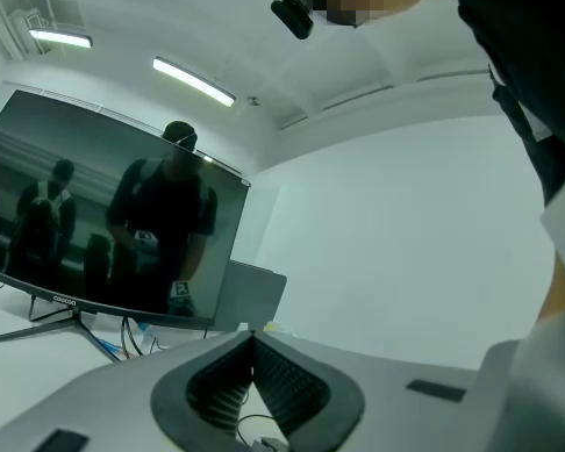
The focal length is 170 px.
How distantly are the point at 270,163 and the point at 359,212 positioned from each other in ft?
7.249

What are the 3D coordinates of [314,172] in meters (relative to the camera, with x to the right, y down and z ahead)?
(0.392, -0.648, 2.128)

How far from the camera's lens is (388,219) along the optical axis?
1.340 metres

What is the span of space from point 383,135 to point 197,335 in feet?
7.523

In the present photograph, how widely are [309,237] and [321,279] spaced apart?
461 millimetres

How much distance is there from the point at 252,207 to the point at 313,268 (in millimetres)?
1567

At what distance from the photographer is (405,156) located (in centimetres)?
138.6

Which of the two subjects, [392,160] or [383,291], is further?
[392,160]

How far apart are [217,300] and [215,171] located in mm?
295

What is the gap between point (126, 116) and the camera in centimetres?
173.0

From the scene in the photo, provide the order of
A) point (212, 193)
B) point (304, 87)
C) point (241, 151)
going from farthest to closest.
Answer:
point (241, 151), point (304, 87), point (212, 193)

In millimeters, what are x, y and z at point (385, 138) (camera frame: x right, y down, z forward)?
(1013, -855, 1571)

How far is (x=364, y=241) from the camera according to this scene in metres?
1.425

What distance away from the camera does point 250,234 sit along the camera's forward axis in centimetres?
260.3

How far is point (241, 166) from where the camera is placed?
115.21 inches

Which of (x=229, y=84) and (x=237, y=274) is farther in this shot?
(x=229, y=84)

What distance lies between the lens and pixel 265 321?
0.577m

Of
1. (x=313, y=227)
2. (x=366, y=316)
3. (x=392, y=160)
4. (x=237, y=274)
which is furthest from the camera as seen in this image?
(x=313, y=227)

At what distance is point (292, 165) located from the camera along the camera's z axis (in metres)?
2.484

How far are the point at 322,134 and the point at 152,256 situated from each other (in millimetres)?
2855

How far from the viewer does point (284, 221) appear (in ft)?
7.226

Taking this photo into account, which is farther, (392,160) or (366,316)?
(392,160)

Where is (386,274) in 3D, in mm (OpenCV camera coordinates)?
(780, 342, 1207)
